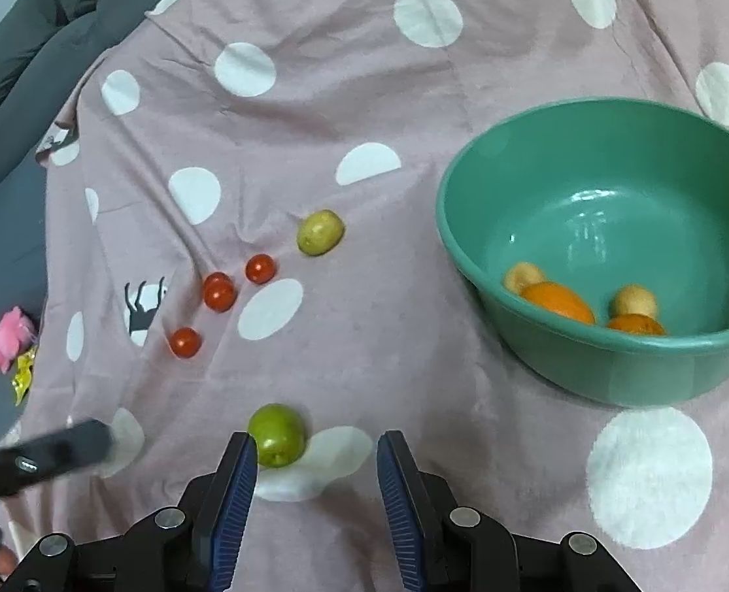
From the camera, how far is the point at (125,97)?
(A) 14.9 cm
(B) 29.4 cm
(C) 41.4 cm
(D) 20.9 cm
C

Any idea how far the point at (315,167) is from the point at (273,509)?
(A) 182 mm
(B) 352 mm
B

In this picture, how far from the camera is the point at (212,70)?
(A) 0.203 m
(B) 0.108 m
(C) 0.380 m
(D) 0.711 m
C

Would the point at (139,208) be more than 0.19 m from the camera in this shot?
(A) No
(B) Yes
B

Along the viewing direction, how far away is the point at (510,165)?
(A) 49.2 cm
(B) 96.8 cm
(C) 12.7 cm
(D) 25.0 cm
D

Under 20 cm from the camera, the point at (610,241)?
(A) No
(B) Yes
A

